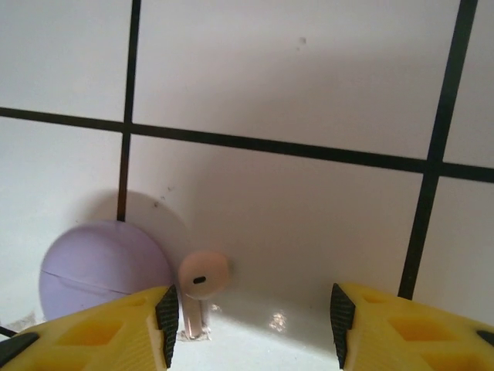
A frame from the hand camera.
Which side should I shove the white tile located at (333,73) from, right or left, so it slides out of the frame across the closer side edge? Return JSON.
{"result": "left"}
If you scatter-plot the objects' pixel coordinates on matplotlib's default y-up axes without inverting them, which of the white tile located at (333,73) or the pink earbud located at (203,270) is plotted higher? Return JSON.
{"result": "the pink earbud"}
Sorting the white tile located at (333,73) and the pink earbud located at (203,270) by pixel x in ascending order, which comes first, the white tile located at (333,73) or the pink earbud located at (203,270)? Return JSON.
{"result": "the pink earbud"}
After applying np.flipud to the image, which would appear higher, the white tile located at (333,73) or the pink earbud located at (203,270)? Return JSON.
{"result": "the pink earbud"}
